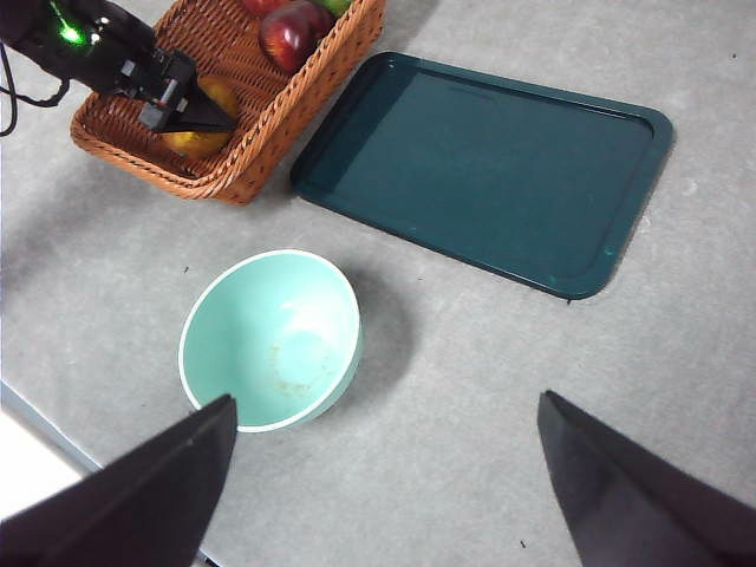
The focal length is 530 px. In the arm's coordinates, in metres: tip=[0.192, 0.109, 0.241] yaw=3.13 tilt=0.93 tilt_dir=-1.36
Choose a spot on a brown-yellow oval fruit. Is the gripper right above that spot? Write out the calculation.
Brown-yellow oval fruit: pixel (190, 144)
Spot straight below the gripper: (493, 520)
Offset right in the image ≈ -0.225 m
Offset up in the image ≈ 0.295 m
Image right, in the arm's axes = (cos(yaw), sin(yaw)) = (cos(3.13), sin(3.13)) = (-1.000, 0.012)
Image up, in the arm's axes = (-sin(yaw), cos(yaw)) = (-0.012, -1.000)
Move = offset right × image right + offset up × image up = -0.225 × (-1.000, 0.012) + 0.295 × (-0.012, -1.000) = (0.221, -0.298) m
Goal = tip + move = (0.192, 0.109) + (0.221, -0.298) = (0.413, -0.189) m
Length of the move = √(0.221² + (-0.298)²) = 0.371 m
Lined up (within 0.02 m)? 0.371 ≥ 0.02, so no
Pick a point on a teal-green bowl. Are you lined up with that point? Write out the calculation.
Teal-green bowl: pixel (272, 337)
Spot straight below the gripper: (493, 520)
Offset right in the image ≈ -0.148 m
Offset up in the image ≈ 0.124 m
Image right, in the arm's axes = (cos(yaw), sin(yaw)) = (cos(3.13), sin(3.13)) = (-1.000, 0.012)
Image up, in the arm's axes = (-sin(yaw), cos(yaw)) = (-0.012, -1.000)
Move = offset right × image right + offset up × image up = -0.148 × (-1.000, 0.012) + 0.124 × (-0.012, -1.000) = (0.147, -0.126) m
Goal = tip + move = (0.192, 0.109) + (0.147, -0.126) = (0.339, -0.017) m
Length of the move = √(0.147² + (-0.126)²) = 0.194 m
Lined up (within 0.02 m)? 0.194 ≥ 0.02, so no
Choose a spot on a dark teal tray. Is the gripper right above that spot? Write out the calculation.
Dark teal tray: pixel (523, 180)
Spot straight below the gripper: (493, 520)
Offset right in the image ≈ 0.045 m
Offset up in the image ≈ 0.231 m
Image right, in the arm's axes = (cos(yaw), sin(yaw)) = (cos(3.13), sin(3.13)) = (-1.000, 0.012)
Image up, in the arm's axes = (-sin(yaw), cos(yaw)) = (-0.012, -1.000)
Move = offset right × image right + offset up × image up = 0.045 × (-1.000, 0.012) + 0.231 × (-0.012, -1.000) = (-0.048, -0.230) m
Goal = tip + move = (0.192, 0.109) + (-0.048, -0.230) = (0.144, -0.121) m
Length of the move = √((-0.048)² + (-0.230)²) = 0.235 m
Lined up (within 0.02 m)? 0.235 ≥ 0.02, so no
